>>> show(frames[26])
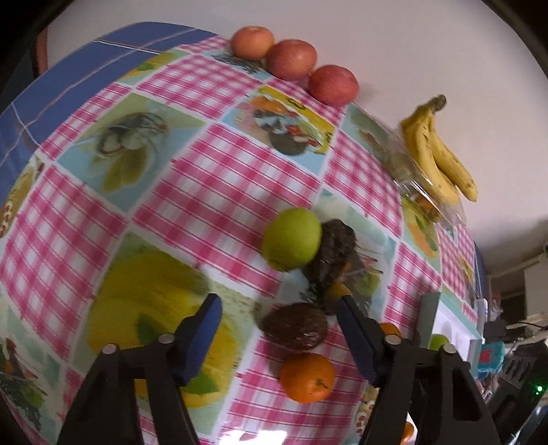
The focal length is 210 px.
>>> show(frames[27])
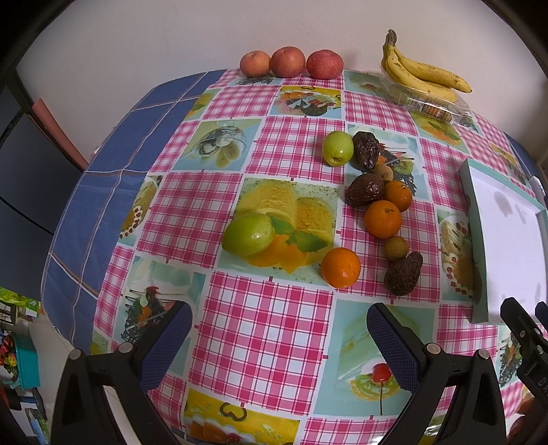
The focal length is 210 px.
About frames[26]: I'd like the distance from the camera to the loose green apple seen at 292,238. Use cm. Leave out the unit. 13.4
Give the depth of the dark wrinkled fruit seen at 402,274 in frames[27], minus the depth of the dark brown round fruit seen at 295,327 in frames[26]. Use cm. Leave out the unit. 3.3
